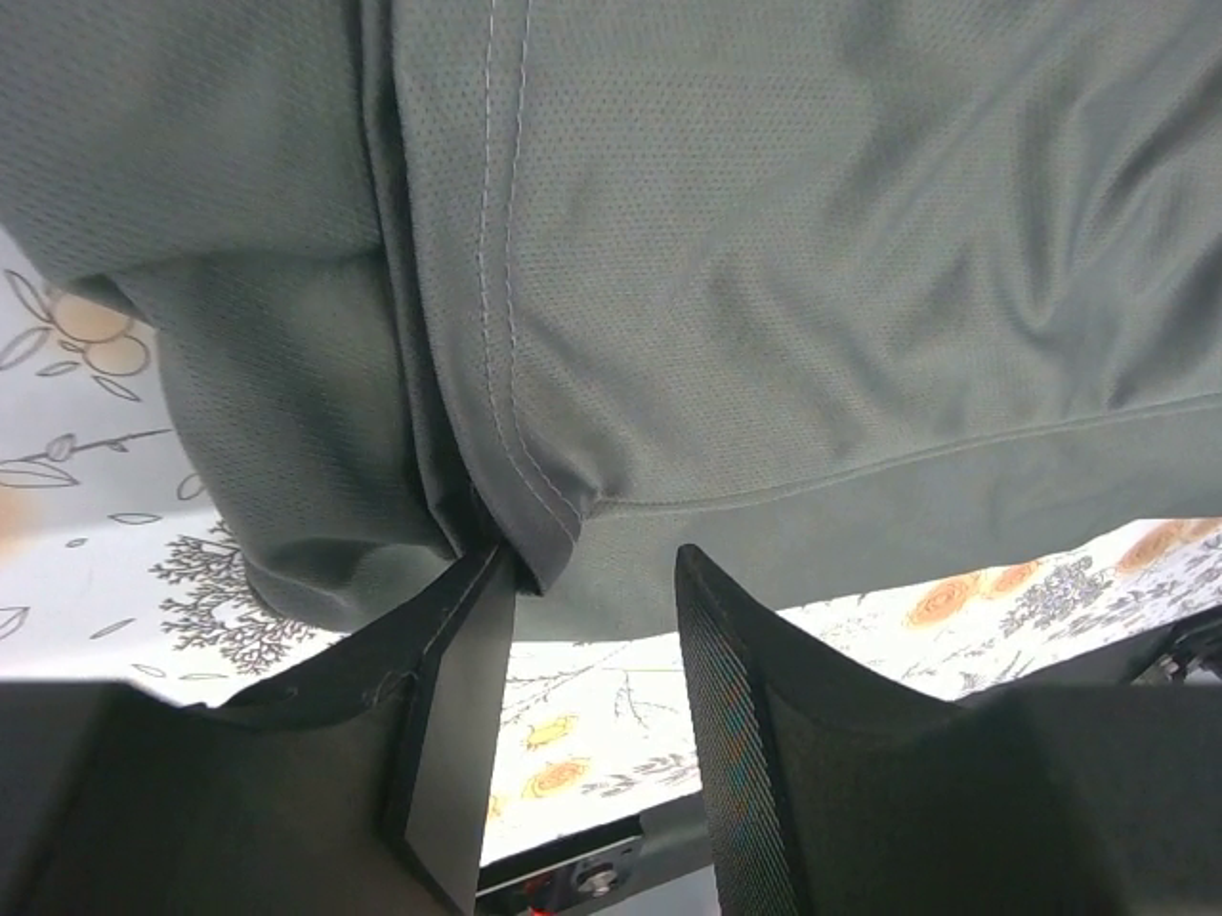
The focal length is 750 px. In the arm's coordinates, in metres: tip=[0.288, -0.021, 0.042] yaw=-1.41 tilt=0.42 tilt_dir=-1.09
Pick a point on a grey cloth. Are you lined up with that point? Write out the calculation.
Grey cloth: pixel (829, 294)
Going straight down, the gripper lands at: (552, 487)
Gap right in the image ≈ 0.070 m
Gap up in the image ≈ 0.028 m
Image right, in the arm's axes = (cos(yaw), sin(yaw)) = (cos(-1.41), sin(-1.41)) = (0.160, -0.987)
Image up, in the arm's axes = (-sin(yaw), cos(yaw)) = (0.987, 0.160)
Move = gap right · image right + gap up · image up = 0.070 · (0.160, -0.987) + 0.028 · (0.987, 0.160) = (0.039, -0.065) m
Goal = tip + move = (0.288, -0.021) + (0.039, -0.065) = (0.327, -0.086) m
Length of the move = √(0.039² + (-0.065)²) = 0.076 m
Lined up (within 0.02 m)? 0.076 ≥ 0.02, so no
